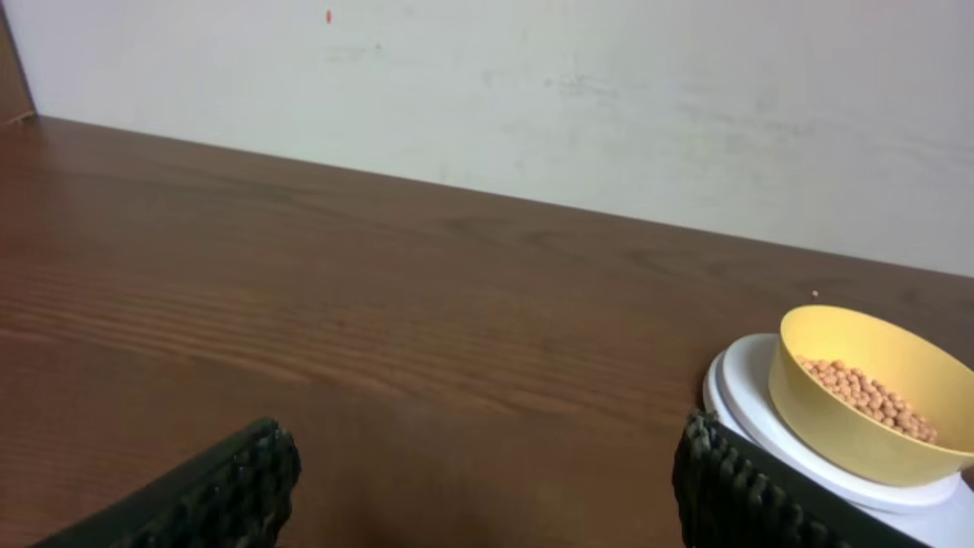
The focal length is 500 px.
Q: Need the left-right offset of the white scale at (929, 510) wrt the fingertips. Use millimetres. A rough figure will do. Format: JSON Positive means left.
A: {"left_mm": -246}
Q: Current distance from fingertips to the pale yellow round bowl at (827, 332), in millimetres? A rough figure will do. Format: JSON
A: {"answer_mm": 338}
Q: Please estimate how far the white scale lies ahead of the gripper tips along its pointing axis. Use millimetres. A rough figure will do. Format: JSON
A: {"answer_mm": 119}
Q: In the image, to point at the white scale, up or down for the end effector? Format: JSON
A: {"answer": "down"}
